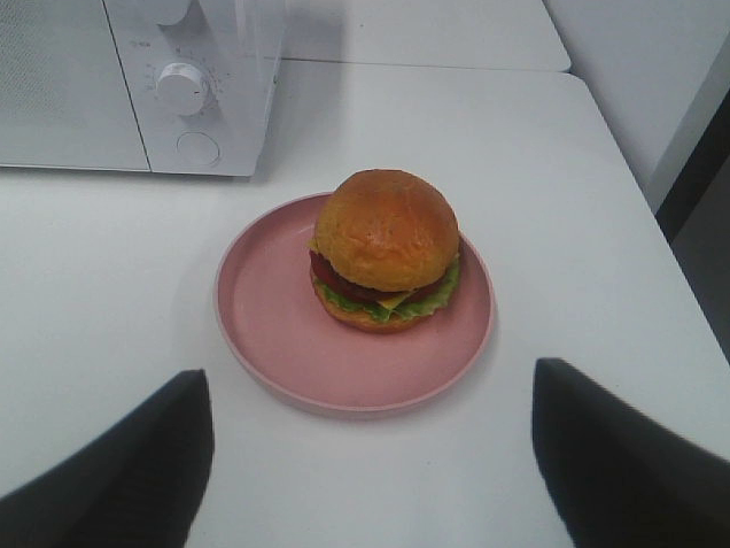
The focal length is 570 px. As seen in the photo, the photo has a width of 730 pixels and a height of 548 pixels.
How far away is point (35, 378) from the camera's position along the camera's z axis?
395 mm

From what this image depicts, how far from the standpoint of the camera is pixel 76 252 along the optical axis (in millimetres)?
471

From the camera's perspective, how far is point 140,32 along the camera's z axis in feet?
1.376

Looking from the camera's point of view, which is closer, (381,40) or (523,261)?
(523,261)

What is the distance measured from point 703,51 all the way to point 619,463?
0.545m

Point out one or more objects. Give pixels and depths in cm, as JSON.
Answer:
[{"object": "round pink plate", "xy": [274, 332], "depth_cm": 42.1}, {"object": "burger", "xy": [387, 247], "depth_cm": 36.8}]

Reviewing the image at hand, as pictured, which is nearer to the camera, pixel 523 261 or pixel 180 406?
pixel 180 406

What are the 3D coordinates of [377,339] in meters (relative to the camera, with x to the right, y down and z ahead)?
(0.009, 0.048, 0.421)

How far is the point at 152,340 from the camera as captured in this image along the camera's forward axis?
41.9 centimetres

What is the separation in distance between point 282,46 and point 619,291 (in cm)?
49.3

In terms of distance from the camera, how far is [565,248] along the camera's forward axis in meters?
0.507

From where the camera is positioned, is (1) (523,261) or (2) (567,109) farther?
(2) (567,109)

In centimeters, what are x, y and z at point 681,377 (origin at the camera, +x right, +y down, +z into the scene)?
(23.1, 7.5, 42.7)

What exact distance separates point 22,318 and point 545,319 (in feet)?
1.290

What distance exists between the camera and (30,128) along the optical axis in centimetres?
48.4

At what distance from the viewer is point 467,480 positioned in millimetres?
365

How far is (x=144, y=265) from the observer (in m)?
0.466

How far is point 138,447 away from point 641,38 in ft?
2.200
